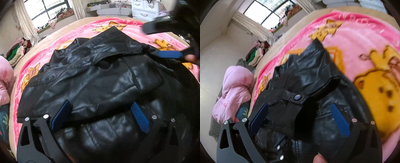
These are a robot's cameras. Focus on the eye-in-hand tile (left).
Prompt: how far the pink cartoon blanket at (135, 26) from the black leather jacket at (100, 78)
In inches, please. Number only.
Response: 17.1

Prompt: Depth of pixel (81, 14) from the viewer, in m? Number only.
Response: 1.841

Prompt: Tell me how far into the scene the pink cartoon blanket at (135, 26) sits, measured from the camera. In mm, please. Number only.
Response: 347

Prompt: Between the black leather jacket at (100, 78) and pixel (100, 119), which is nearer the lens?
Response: pixel (100, 119)

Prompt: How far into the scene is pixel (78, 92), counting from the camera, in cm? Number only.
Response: 13.5

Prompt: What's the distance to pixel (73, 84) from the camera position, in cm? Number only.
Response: 14.7

